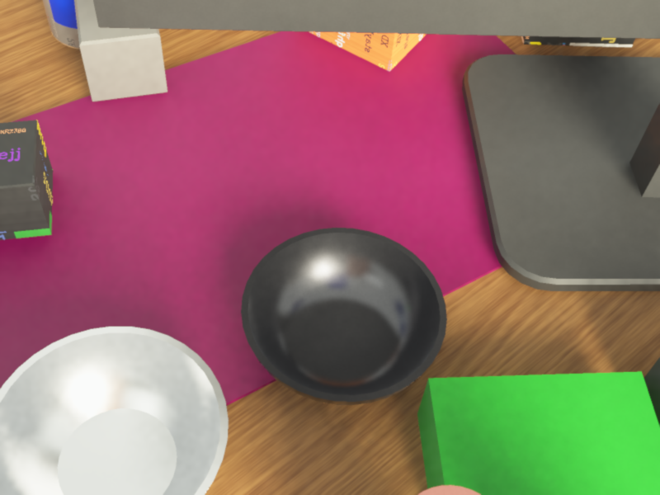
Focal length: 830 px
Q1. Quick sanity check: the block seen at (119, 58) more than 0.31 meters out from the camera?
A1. Yes.

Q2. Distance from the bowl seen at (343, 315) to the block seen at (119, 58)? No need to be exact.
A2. About 0.19 meters.

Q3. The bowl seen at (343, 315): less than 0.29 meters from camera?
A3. No.

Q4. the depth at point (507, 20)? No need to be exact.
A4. About 0.37 meters.

